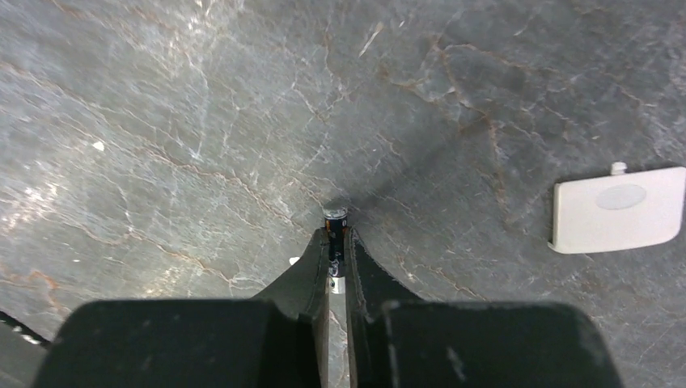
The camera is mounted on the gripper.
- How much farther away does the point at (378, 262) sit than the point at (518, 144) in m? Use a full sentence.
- The depth gap between the point at (518, 144) and the farther point at (378, 262) is 0.027 m.
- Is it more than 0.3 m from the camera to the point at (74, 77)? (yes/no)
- No
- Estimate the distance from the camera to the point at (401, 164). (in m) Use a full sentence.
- The camera is separated from the point at (401, 164) by 0.143 m.
